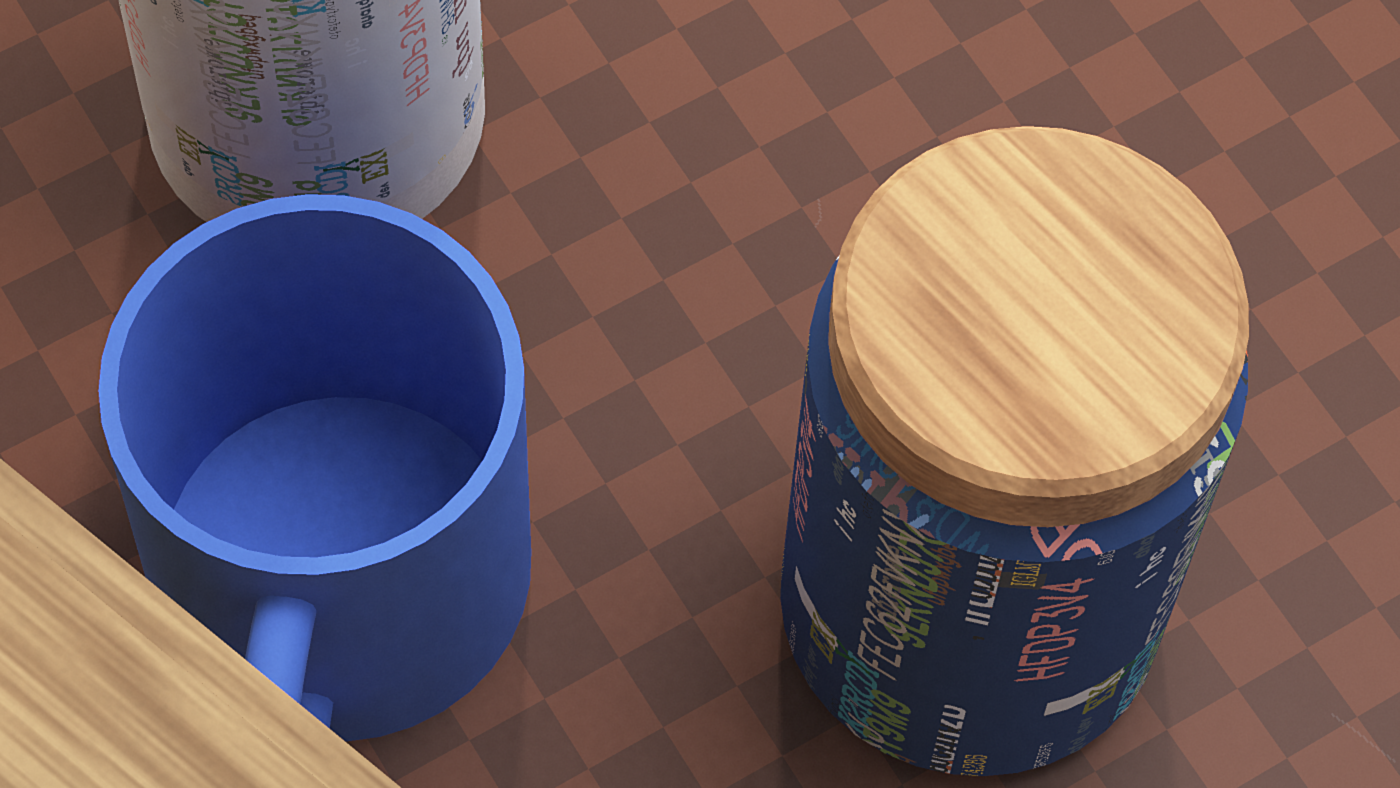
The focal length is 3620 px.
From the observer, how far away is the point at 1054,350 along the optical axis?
21.73 inches

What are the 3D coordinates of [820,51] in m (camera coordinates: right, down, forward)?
(0.024, -0.068, 0.717)

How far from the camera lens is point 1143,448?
0.545 m

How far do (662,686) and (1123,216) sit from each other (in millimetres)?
144

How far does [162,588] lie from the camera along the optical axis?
2.037ft

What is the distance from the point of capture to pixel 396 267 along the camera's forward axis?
62.5cm

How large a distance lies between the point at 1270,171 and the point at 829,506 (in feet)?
0.542

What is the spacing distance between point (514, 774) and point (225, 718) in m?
0.343

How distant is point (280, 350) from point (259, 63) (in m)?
0.055

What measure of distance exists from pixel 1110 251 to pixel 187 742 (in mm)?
279

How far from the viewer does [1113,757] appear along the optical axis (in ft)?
2.143

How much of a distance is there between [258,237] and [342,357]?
0.050 meters

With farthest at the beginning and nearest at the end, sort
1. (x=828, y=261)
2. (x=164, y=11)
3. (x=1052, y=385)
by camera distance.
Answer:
(x=828, y=261), (x=164, y=11), (x=1052, y=385)

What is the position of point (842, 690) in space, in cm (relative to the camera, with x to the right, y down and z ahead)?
(2.5, 5.2, 63.6)

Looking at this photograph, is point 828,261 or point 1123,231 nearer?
point 1123,231

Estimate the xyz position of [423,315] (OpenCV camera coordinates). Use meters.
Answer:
(-0.049, -0.014, 0.637)

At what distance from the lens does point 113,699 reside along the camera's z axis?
309 mm

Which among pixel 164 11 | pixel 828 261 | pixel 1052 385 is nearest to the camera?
pixel 1052 385

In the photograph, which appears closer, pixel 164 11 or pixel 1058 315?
pixel 1058 315

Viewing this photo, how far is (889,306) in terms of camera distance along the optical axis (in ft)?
1.819

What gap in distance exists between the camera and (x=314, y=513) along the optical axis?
0.666 m

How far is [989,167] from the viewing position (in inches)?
22.28

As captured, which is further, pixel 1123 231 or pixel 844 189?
pixel 844 189
